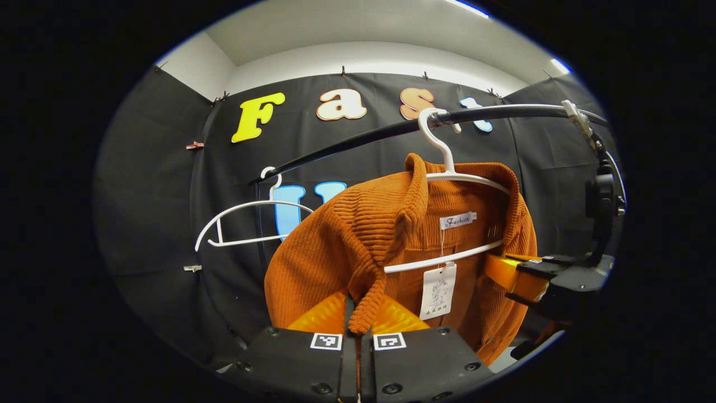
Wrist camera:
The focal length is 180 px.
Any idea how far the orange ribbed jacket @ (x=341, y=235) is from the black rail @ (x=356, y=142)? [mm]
Roughly 178mm.
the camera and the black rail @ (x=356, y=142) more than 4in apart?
Yes.
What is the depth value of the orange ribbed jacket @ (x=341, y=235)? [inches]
Roughly 4.8in.
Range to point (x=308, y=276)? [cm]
Roughly 13.2cm.
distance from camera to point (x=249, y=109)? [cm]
Roughly 73.3cm.
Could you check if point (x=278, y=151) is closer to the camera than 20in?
No.
